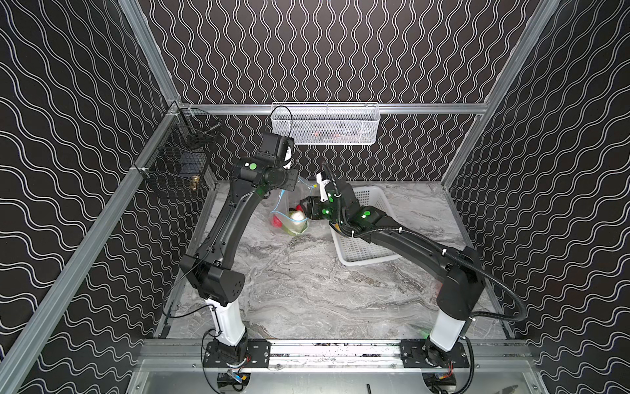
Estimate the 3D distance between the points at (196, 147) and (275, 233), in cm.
45.7
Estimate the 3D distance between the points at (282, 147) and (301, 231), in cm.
37.3
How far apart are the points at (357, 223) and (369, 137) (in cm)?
46.0
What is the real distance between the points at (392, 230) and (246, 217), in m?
0.317
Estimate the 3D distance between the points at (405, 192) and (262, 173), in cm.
87.5
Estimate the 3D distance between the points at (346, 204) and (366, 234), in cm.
8.9
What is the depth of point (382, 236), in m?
0.553
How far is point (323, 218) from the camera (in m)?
0.726
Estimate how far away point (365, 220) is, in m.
0.586
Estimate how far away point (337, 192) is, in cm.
58.6
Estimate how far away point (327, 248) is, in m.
1.000
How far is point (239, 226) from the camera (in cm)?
49.9
